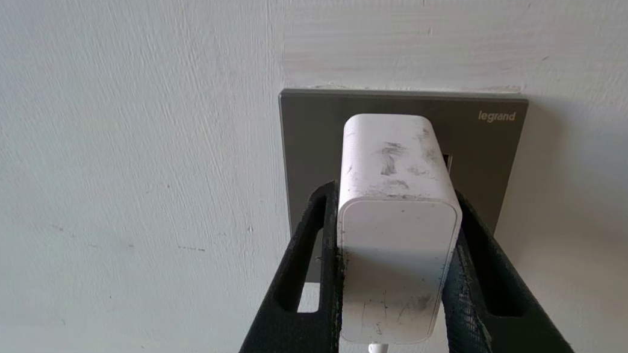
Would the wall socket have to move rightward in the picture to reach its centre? no
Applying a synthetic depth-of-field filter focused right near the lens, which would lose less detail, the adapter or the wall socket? the adapter
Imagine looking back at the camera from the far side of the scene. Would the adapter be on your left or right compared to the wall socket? right
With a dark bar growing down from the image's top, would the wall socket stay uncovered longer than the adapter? no
